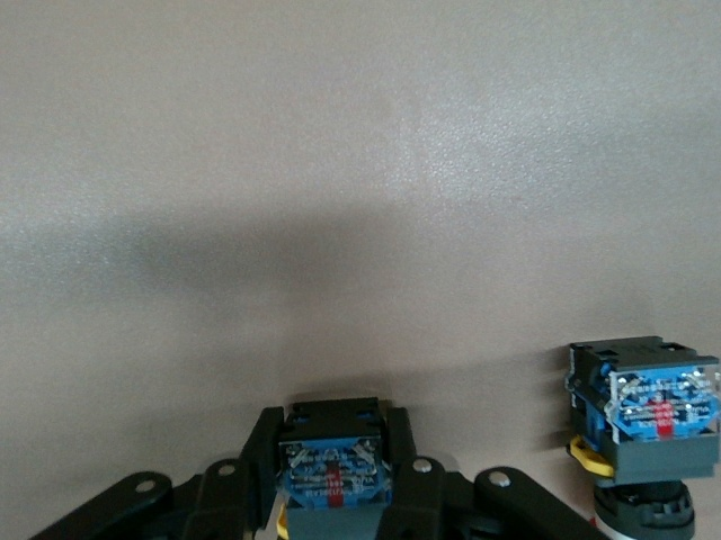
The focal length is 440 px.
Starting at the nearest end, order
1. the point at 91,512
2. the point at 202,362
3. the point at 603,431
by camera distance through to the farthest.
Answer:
the point at 91,512 < the point at 603,431 < the point at 202,362

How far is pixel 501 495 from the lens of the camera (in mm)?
102

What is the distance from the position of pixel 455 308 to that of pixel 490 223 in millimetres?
32

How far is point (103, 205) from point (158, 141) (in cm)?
3.0

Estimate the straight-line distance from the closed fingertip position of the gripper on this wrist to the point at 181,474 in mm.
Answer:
62

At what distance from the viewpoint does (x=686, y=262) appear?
0.502 feet

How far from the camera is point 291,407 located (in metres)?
0.162

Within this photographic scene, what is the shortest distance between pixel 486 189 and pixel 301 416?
0.101 meters

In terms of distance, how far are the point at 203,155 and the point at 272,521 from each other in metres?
0.139

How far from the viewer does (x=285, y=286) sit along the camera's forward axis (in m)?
0.155

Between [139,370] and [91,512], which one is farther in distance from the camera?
[139,370]

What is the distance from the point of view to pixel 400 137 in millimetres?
146

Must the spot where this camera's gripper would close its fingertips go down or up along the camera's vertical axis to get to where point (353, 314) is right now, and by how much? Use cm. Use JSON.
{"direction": "up", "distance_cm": 4.4}

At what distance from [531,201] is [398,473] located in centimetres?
9.8

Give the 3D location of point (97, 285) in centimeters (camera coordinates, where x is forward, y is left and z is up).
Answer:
(15.5, 9.5, -0.5)

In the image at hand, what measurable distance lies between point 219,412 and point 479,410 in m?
0.097

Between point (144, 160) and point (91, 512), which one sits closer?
point (91, 512)

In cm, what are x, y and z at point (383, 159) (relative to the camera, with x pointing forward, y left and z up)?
(14.7, -0.7, 3.8)

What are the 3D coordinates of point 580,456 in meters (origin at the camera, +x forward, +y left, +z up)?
(0.146, -0.074, -0.062)

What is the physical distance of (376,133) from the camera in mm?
146

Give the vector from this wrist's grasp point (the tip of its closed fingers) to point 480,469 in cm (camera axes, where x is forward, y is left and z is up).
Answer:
(0.2, -5.6, -1.6)

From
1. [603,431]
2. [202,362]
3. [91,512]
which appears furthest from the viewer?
[202,362]

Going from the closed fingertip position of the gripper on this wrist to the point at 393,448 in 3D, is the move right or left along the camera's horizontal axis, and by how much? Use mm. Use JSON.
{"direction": "right", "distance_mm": 20}

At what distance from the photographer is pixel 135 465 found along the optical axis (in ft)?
0.543

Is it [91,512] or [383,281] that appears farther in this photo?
[383,281]

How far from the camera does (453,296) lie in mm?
155

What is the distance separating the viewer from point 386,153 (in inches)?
5.80
